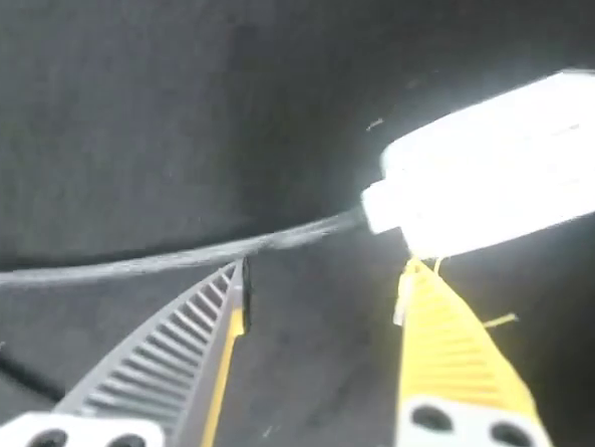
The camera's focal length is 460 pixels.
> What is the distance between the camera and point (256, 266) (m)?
0.141 m
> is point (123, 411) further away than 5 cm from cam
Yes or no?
yes
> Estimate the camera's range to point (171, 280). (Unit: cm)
14.4 cm
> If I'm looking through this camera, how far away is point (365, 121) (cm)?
12.6 cm
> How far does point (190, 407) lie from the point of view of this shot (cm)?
8.1 cm
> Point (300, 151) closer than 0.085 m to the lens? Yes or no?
no
